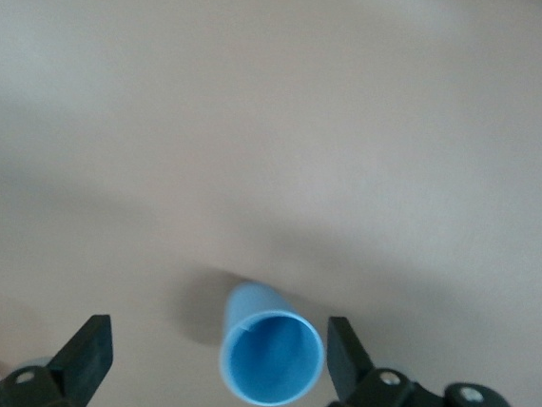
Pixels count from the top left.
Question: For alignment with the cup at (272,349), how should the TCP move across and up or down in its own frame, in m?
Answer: In the gripper frame, pointing the fingers straight at the cup at (272,349) calls for a shift of 0.039 m to the right and 0.102 m down.

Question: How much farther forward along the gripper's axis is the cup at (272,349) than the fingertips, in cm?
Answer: Projected onto the approach axis, the distance from the fingertips to the cup at (272,349) comes to 18.7 cm.

